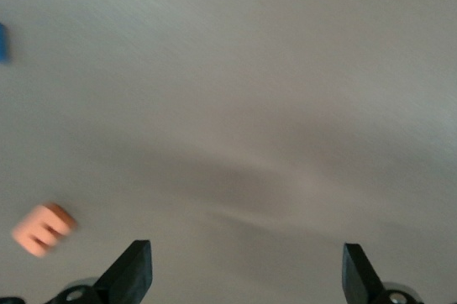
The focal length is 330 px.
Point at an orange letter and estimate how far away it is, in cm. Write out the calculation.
Position in the image: (43, 228)
Endpoints: (23, 248), (64, 210)
Size in the image = √((64 - 23)² + (248 - 210)²) = 56 px
Real size ≈ 3.7 cm
Distance = focal length × real size / size in the image = 330 × 3.7 / 56 = 21.8 cm
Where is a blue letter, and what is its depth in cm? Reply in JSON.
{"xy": [1, 43], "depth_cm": 19.2}
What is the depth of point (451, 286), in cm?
22.0
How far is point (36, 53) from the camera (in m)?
0.194
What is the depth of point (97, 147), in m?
0.203
